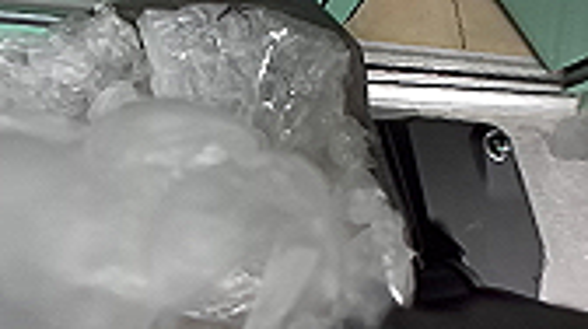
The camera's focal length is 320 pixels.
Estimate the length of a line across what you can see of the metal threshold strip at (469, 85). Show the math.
True size ≈ 18.2 cm
Endpoints: (469, 54), (469, 110)
Size in pixels = 110 - 54 = 56 px
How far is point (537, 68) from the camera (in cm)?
109.5
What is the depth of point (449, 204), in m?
0.532
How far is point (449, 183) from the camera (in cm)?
54.4
